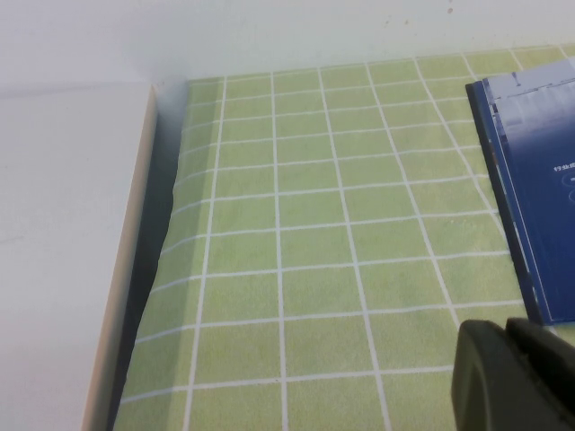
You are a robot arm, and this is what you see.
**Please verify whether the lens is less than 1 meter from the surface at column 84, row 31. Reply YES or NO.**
YES

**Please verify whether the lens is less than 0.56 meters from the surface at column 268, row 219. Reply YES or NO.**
YES

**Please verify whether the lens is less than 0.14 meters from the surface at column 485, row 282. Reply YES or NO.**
NO

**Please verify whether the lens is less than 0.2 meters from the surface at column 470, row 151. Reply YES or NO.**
NO

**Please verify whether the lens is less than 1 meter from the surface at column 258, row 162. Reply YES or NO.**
YES

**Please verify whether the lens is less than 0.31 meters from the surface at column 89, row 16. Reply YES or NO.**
NO

